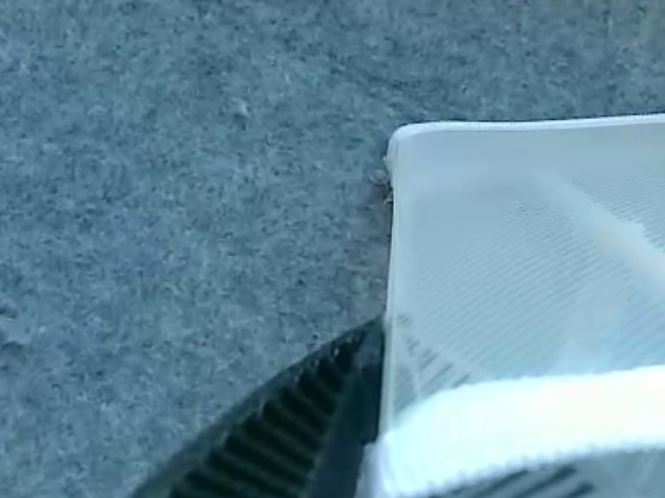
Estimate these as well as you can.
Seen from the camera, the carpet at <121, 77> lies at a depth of 28.3 centimeters.
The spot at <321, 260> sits 26.7 centimeters from the camera.
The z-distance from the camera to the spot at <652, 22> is 26.8 centimeters.
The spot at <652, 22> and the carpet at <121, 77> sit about 19.4 centimeters from each other.
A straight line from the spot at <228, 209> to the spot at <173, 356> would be 5.3 centimeters long.
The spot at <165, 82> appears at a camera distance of 28.1 centimeters.
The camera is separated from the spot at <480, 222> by 25.5 centimeters.
